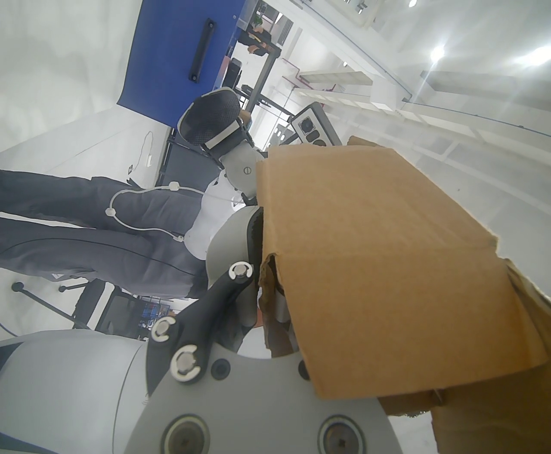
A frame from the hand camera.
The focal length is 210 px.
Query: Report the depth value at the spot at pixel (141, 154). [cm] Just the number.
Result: 295.5
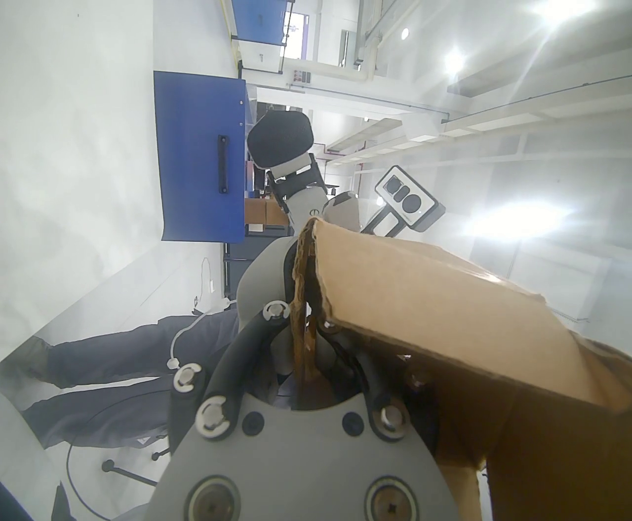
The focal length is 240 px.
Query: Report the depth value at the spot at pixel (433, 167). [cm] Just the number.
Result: 558.0
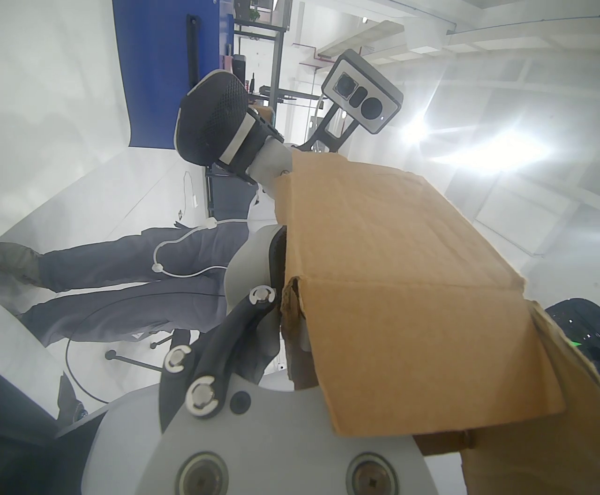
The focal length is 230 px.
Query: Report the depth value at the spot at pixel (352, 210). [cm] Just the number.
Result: 10.3
